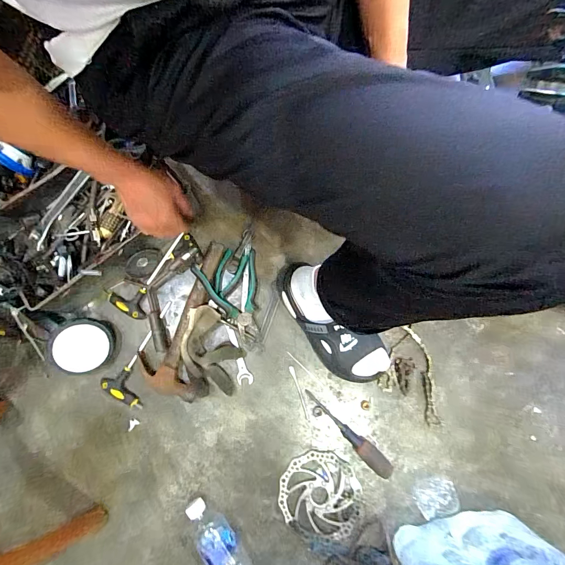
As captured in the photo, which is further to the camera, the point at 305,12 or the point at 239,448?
the point at 239,448

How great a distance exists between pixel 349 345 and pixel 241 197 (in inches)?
15.34

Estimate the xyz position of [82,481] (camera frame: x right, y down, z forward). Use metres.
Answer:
(-0.384, 0.382, 0.627)

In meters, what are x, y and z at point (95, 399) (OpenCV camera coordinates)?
(-0.374, 0.233, 0.654)

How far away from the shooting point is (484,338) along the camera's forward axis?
685 millimetres

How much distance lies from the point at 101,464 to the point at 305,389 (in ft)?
1.38

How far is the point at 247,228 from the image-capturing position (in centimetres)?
70.5

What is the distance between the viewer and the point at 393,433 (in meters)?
0.65

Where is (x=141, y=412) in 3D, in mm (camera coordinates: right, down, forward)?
(-279, 256, 645)

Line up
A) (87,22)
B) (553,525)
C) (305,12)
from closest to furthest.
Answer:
(87,22) → (305,12) → (553,525)

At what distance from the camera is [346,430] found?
643 millimetres

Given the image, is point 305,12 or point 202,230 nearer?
point 305,12

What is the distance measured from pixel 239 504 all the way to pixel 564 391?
686mm

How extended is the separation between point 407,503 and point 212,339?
494mm

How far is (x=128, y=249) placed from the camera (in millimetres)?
638

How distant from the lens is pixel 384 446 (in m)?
0.64

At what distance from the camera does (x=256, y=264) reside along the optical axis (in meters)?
0.70

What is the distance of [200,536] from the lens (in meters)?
0.58

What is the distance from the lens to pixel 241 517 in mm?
622

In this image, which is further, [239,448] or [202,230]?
[202,230]

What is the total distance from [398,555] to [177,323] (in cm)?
60.2

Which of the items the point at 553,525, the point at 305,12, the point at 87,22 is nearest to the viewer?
the point at 87,22

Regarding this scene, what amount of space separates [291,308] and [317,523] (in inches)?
15.86
